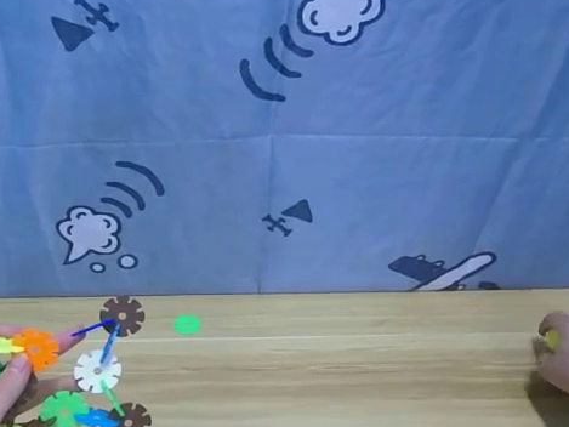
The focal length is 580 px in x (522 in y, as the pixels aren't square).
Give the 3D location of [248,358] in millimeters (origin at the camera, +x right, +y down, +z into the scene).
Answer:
(-41, 176, 632)

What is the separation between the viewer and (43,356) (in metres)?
0.371

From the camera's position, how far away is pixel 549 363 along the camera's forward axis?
1.948ft

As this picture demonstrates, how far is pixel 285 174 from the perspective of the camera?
0.613 metres

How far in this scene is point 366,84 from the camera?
562 mm

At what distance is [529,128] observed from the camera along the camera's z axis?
610 mm

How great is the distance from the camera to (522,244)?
0.709 metres

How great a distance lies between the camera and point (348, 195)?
0.640 metres

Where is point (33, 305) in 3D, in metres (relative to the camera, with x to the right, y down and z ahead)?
(-0.308, 0.125, 0.672)

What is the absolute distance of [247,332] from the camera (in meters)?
0.659

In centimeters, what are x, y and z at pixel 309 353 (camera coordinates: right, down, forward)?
(2.6, 17.0, 64.6)

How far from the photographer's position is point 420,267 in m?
0.715
